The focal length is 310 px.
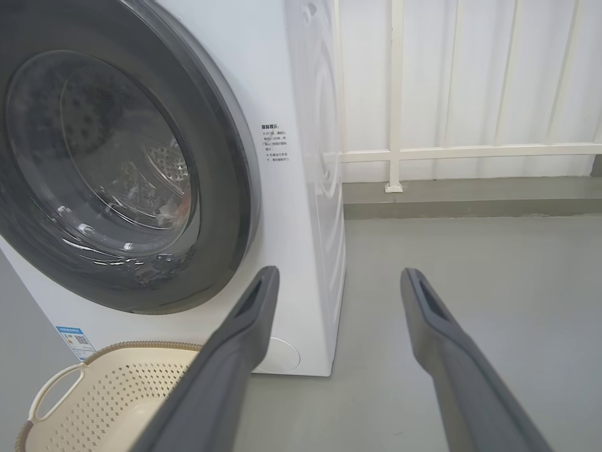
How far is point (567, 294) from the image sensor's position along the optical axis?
0.706 metres

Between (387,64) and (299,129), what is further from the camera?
(387,64)

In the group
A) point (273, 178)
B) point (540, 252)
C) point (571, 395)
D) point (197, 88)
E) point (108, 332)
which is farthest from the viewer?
point (540, 252)

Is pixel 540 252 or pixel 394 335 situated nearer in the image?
pixel 394 335

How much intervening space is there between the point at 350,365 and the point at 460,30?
1059mm

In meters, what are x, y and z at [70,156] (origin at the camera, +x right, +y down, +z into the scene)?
(-0.392, -0.119, 0.551)

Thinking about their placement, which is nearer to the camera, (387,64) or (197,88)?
(197,88)

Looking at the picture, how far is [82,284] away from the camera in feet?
1.744

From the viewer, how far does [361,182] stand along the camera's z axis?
1.221 m

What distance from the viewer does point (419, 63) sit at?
101.4 cm

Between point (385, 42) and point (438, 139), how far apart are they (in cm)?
39.2

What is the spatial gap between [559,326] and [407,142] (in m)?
0.766

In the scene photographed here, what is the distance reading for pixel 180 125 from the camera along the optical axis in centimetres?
38.0

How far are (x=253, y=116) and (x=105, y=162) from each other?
35.0 cm

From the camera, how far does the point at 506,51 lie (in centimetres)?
94.3

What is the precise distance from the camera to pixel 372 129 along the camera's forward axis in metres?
1.103

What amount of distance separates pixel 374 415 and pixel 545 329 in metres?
0.434

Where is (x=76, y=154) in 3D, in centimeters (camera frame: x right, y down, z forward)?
(-38.2, -12.3, 55.2)

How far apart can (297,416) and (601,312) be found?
721 millimetres

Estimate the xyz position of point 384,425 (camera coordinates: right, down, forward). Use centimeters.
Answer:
(13.9, 33.6, 50.3)

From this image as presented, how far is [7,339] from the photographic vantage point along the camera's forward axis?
0.841m

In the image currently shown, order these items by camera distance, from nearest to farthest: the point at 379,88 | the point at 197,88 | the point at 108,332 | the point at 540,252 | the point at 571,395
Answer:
the point at 197,88 < the point at 571,395 < the point at 108,332 < the point at 540,252 < the point at 379,88

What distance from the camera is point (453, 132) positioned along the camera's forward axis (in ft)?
3.588
